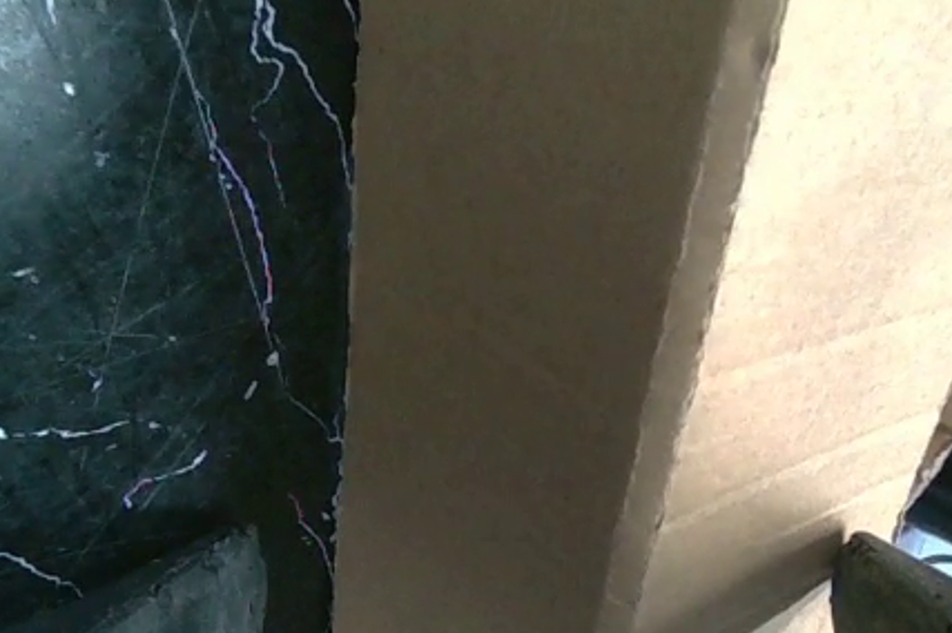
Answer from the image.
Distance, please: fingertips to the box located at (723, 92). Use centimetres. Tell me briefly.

From the end effector fingertips to the box located at (723, 92) it is 8.2 centimetres.

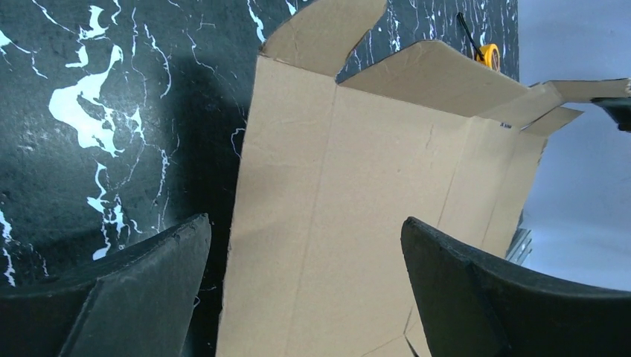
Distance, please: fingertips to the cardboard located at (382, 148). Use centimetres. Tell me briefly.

From the end effector fingertips to the cardboard located at (382, 148) it is 11.8 centimetres.

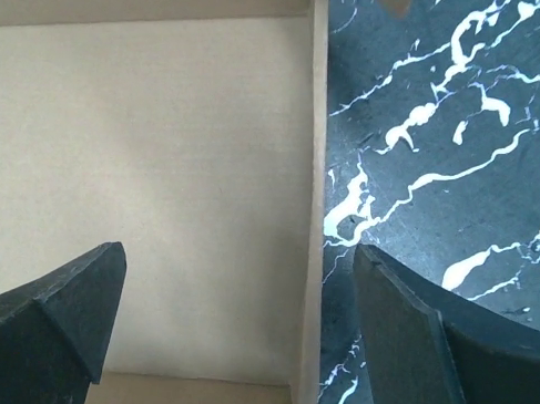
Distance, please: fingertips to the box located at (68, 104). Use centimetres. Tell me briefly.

From the end effector fingertips to the box located at (68, 104) it is 15.5 centimetres.

